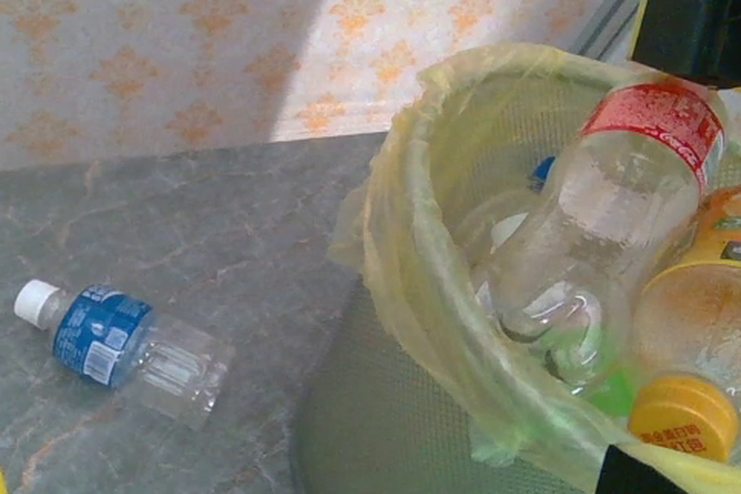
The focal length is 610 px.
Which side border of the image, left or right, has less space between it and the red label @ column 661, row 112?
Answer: right
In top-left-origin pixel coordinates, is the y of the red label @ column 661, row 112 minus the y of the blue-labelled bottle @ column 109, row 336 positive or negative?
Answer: negative
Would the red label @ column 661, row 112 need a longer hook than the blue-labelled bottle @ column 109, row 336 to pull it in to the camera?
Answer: no
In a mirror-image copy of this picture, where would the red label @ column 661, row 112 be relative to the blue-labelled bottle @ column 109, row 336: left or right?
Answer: left
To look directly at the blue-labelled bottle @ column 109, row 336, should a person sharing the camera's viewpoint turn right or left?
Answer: left
